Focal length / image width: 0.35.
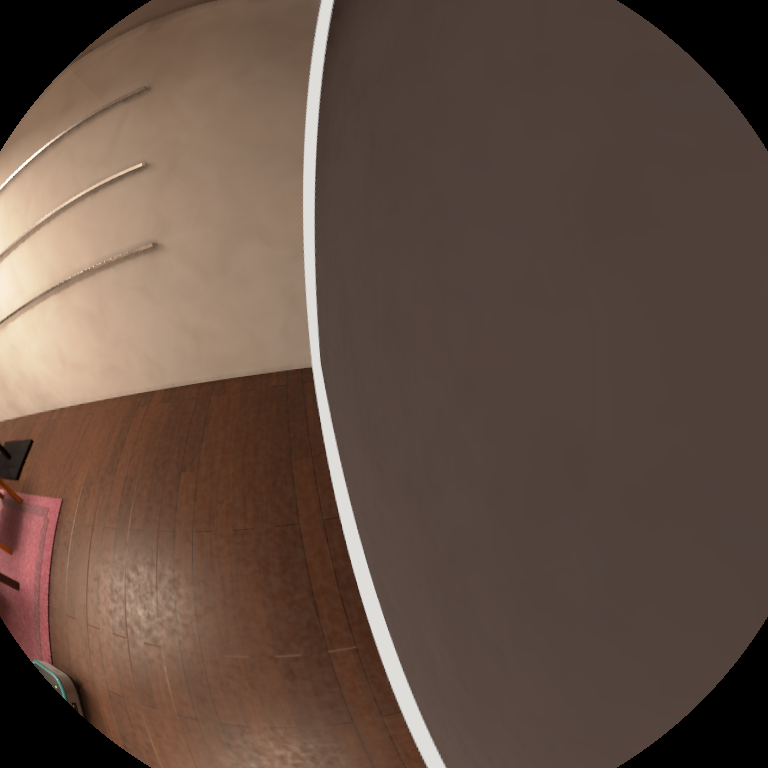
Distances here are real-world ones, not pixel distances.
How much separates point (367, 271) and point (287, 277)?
1623mm

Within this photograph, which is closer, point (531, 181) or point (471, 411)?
point (531, 181)

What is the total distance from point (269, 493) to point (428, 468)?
1.518m

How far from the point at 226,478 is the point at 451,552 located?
1.719m

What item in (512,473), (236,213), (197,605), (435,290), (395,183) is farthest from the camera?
(236,213)

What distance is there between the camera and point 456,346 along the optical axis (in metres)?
0.201

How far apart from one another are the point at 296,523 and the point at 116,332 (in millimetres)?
2159

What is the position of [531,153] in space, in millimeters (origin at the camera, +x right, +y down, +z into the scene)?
(75, -117, 87)

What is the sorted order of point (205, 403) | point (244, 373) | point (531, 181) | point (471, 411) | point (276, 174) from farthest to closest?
point (244, 373) > point (205, 403) > point (276, 174) > point (471, 411) > point (531, 181)

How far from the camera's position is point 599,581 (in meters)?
0.078

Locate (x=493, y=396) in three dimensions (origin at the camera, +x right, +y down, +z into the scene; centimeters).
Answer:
(7.1, 0.8, 16.5)

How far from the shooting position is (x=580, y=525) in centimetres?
9.7

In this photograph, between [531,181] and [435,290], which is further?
[435,290]

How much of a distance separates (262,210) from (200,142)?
69.7cm

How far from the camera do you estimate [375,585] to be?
1.048 metres

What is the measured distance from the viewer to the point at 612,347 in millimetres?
80

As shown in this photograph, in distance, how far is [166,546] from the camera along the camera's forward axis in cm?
104.9

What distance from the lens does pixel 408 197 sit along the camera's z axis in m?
0.231

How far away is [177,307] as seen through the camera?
159.7 cm

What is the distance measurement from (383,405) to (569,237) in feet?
1.224

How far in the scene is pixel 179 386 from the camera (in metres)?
2.038

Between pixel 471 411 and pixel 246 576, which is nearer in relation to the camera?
pixel 471 411

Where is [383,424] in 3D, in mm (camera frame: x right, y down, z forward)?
(-1, 68, 454)
